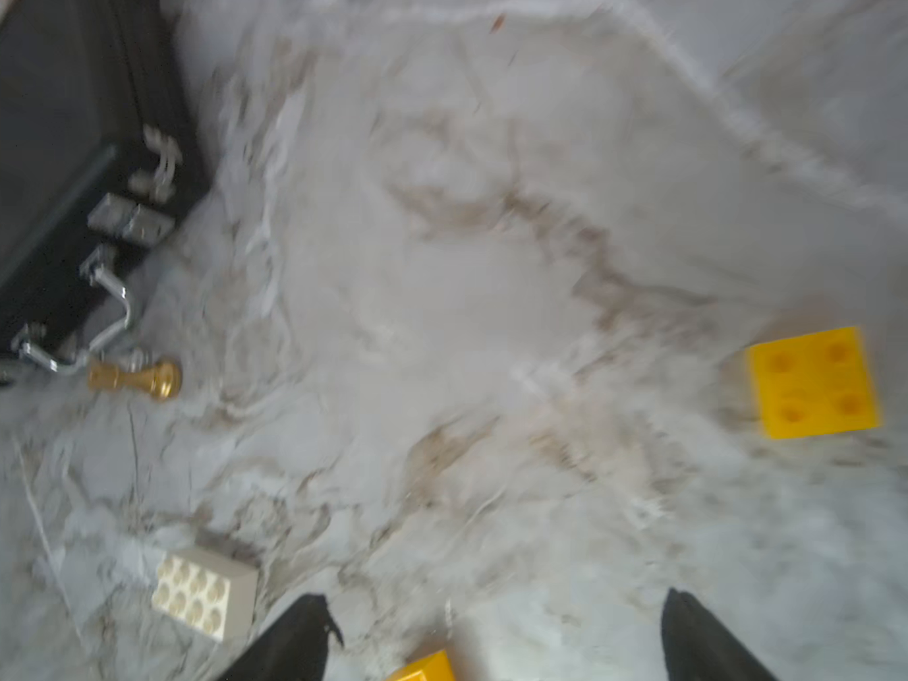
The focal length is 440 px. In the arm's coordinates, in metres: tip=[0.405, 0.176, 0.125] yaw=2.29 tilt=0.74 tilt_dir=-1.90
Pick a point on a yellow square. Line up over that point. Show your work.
Yellow square: pixel (812, 384)
Where the gripper would land: (603, 529)
Gap right in the image ≈ 0.076 m
Gap up in the image ≈ 0.053 m
Image right, in the arm's axes = (cos(yaw), sin(yaw)) = (cos(2.29), sin(2.29)) = (-0.659, 0.752)
Image up, in the arm's axes = (-sin(yaw), cos(yaw)) = (-0.752, -0.659)
Move = gap right * image right + gap up * image up = 0.076 * (-0.659, 0.752) + 0.053 * (-0.752, -0.659) = (-0.090, 0.022) m
New position = tip + move = (0.405, 0.176) + (-0.090, 0.022) = (0.315, 0.198) m
Length of the move = sqrt((-0.090)^2 + 0.022^2) = 0.093 m
Lined up before moving (within 0.02 m)? 0.093 >= 0.02, so no
